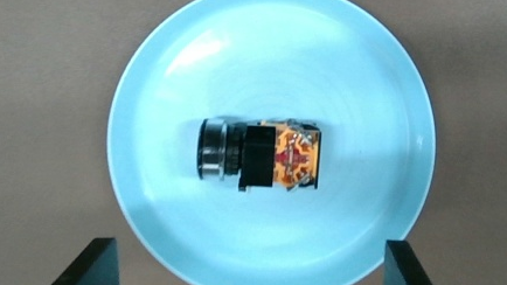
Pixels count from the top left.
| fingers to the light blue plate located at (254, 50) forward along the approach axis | 106 millimetres. |
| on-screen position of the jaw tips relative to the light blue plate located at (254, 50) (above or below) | Below. |
